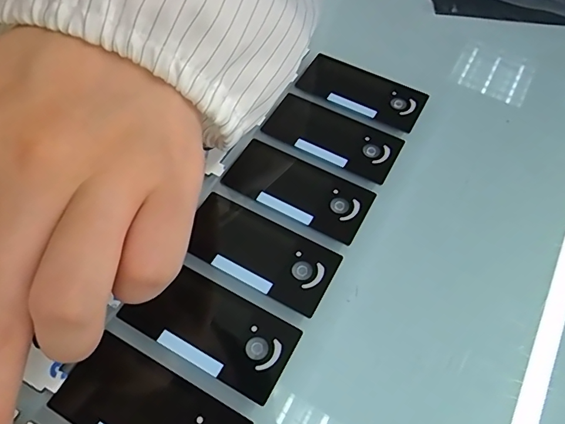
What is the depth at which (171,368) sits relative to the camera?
144 millimetres

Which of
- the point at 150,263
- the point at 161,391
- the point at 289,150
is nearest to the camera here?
the point at 150,263

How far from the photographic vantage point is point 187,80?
14.4 cm

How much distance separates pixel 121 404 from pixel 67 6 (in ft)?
0.409

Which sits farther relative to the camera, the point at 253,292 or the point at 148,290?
the point at 253,292

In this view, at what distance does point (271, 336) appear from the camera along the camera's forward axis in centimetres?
15.0

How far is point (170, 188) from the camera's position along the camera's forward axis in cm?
12.9

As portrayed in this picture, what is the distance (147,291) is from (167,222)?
0.067 feet

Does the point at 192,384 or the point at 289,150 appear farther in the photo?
the point at 289,150

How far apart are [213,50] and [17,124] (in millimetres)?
64

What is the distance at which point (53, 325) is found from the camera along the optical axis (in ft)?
0.334

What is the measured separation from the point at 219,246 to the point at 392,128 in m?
0.094

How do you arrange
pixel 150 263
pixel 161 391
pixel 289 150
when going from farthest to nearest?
pixel 289 150 > pixel 161 391 > pixel 150 263

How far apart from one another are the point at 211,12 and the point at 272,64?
0.099 feet

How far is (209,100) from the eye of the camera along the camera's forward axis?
5.93 inches

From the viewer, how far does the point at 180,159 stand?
134 millimetres

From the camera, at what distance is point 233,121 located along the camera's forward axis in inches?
6.27

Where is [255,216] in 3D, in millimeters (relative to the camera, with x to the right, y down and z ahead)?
(-11, 2, 174)

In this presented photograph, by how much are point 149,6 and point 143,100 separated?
0.095 feet

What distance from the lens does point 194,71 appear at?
0.474 ft

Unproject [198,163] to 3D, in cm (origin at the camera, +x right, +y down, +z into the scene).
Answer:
(-2.7, -1.5, 14.0)

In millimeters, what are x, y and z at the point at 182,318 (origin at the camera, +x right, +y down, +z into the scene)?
(-35, 37, 152)
